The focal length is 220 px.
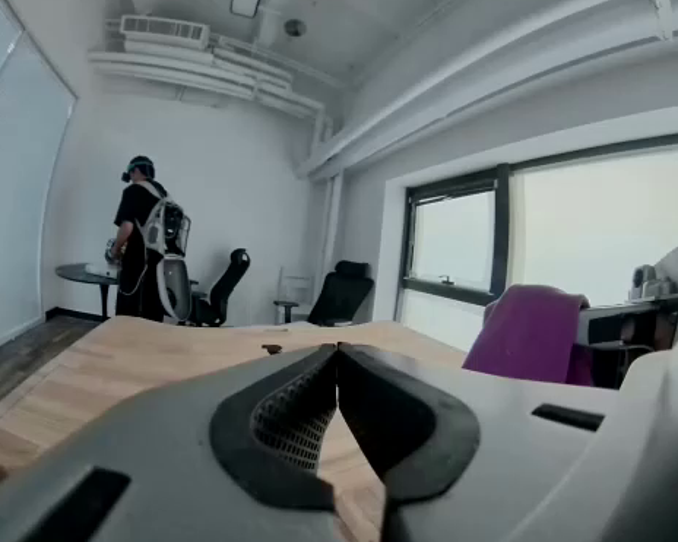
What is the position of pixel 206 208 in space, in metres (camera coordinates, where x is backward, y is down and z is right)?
(-2.063, -0.637, -1.412)

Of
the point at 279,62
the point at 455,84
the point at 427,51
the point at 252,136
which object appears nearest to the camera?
the point at 455,84

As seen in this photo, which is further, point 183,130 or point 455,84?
point 183,130

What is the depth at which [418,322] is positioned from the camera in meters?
1.904

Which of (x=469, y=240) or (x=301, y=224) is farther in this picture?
(x=301, y=224)

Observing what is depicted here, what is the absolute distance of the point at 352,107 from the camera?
2.089 meters

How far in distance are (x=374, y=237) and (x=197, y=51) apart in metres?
2.480

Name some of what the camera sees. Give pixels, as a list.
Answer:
- cloth (529,330)

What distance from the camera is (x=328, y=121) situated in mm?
2233

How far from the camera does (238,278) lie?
1.927 meters

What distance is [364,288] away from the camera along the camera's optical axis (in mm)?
1910

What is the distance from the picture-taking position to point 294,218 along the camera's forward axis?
8.337ft

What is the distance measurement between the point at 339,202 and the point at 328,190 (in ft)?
0.674

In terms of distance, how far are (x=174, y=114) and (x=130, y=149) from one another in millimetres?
624

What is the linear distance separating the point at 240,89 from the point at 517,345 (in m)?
2.763

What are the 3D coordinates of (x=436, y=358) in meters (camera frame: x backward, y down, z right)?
(-0.797, 0.339, 0.365)

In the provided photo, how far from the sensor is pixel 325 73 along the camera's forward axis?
184.8cm

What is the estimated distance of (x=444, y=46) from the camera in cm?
100.1
